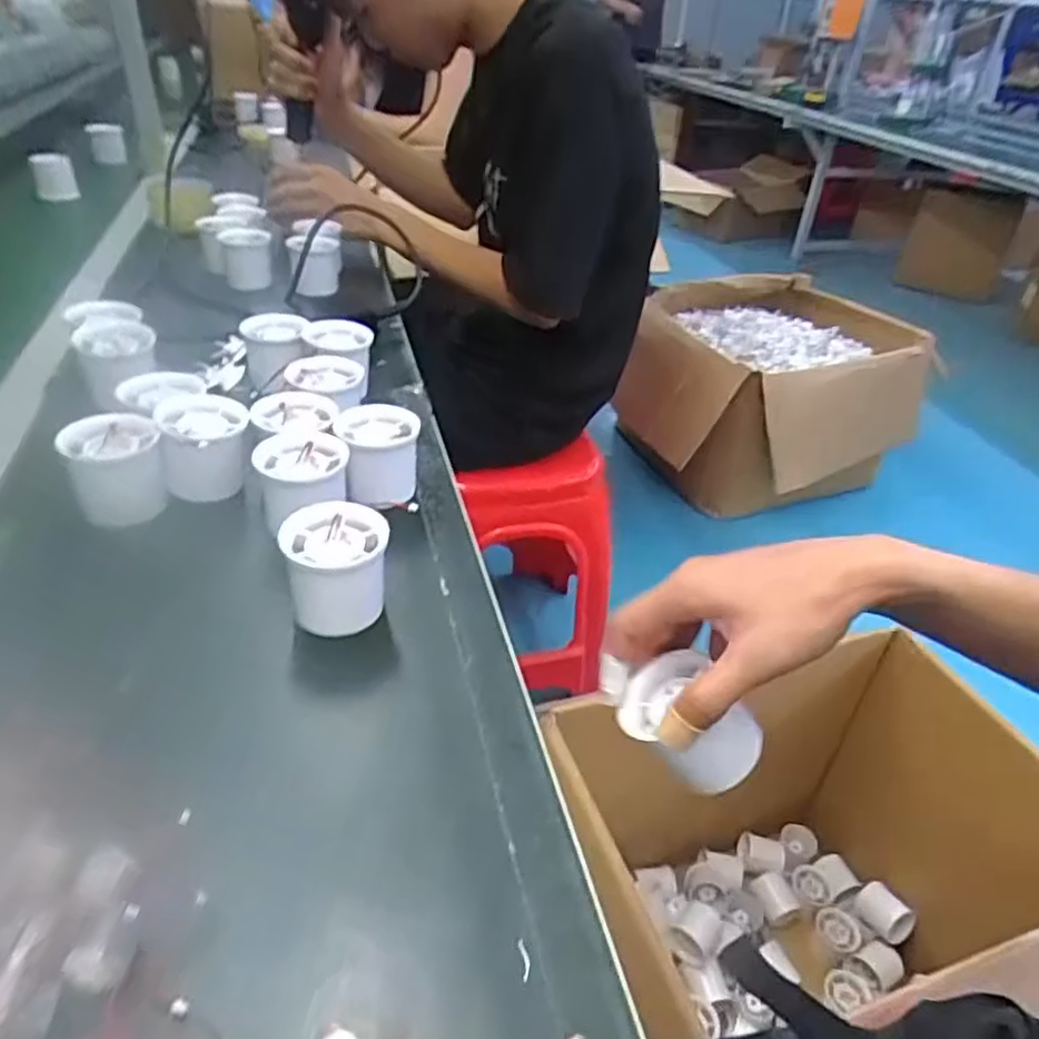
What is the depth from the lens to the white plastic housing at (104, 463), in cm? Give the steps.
Opposite edges: (111, 412), (111, 528)
Actual size across the view ≈ 7.3 cm
Size in the image = 528 - 412 = 116 px
Focal length ≈ 730 px
Distance from the camera = focal length × actual size / size in the image = 730 × 7.3 / 116 = 45.9 cm
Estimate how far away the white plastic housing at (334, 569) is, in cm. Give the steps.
Opposite edges: (333, 500), (333, 638)
Actual size across the view ≈ 7.6 cm
Size in the image = 638 - 500 = 138 px
Distance from the camera = focal length × actual size / size in the image = 730 × 7.6 / 138 = 40.2 cm
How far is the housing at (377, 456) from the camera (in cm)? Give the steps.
Opposite edges: (377, 403), (377, 509)
Actual size across the view ≈ 7.3 cm
Size in the image = 509 - 403 = 106 px
Distance from the camera = focal length × actual size / size in the image = 730 × 7.3 / 106 = 50.3 cm
